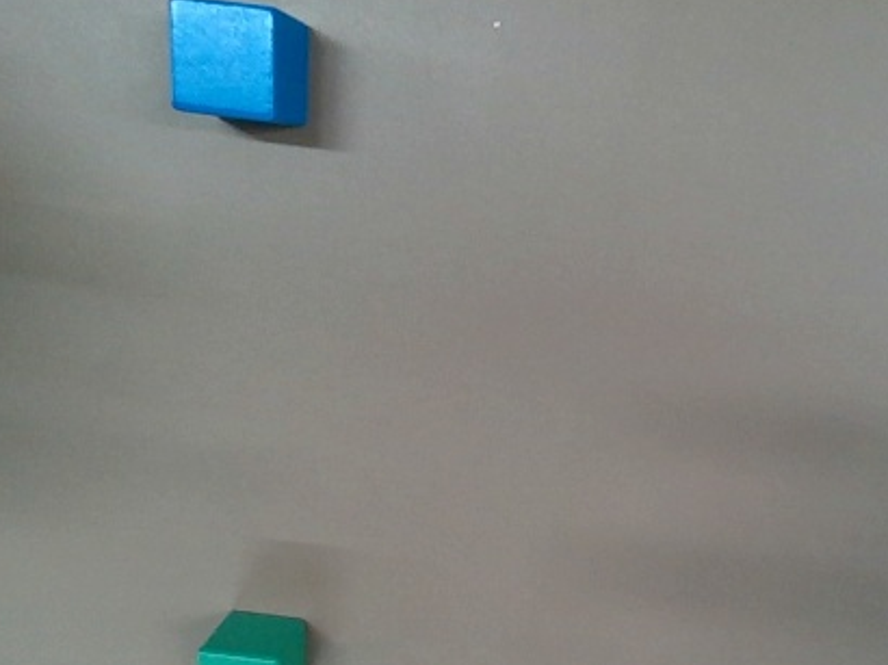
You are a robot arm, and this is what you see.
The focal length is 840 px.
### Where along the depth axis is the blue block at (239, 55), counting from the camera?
0.385m

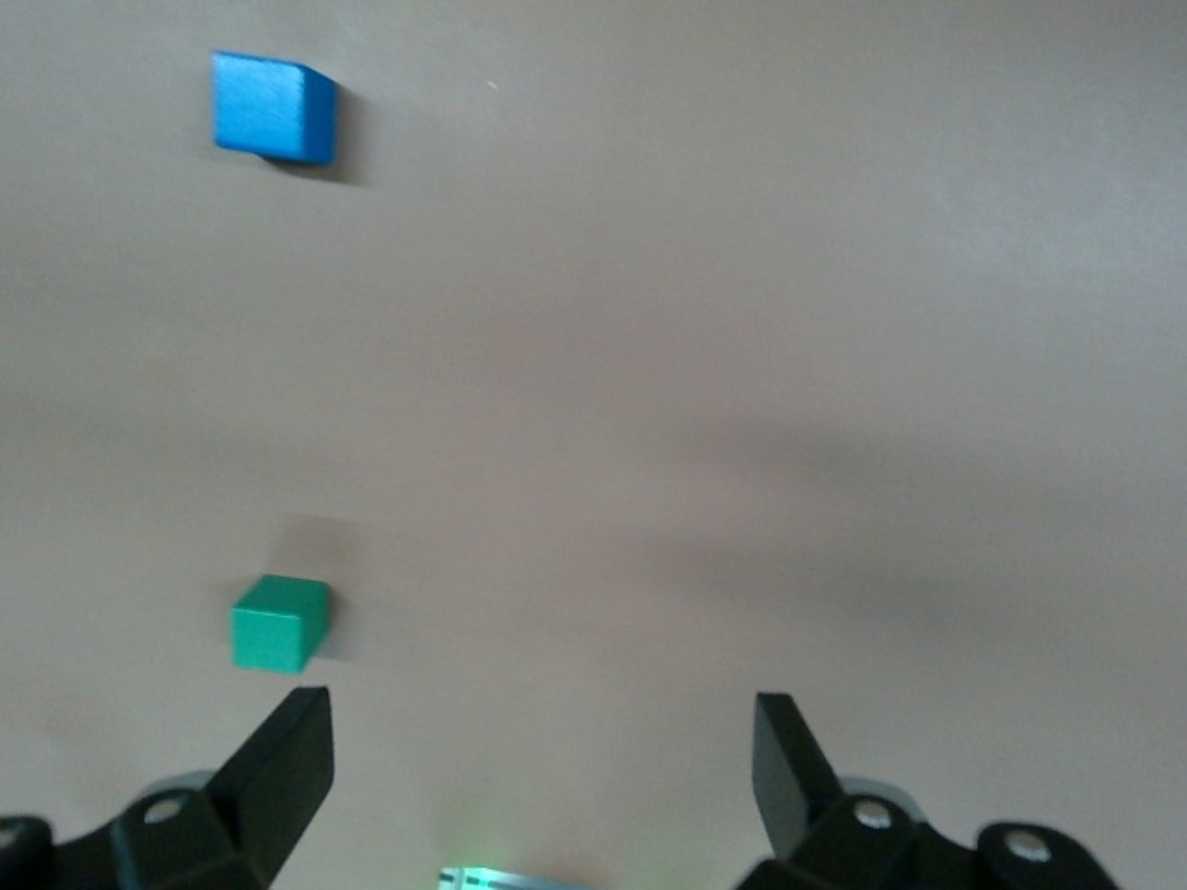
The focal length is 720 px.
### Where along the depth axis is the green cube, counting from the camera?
0.488m

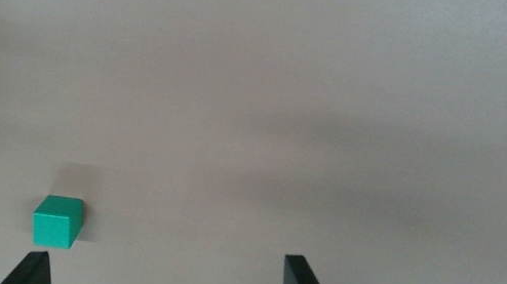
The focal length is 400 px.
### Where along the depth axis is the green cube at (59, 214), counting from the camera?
0.507m

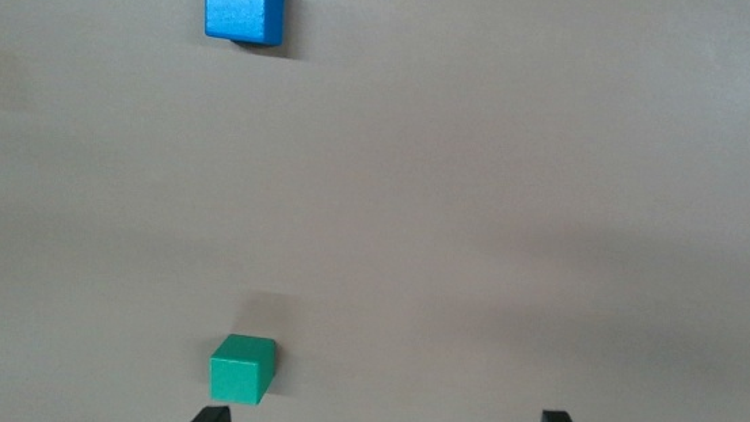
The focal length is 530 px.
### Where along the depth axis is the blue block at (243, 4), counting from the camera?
0.417m

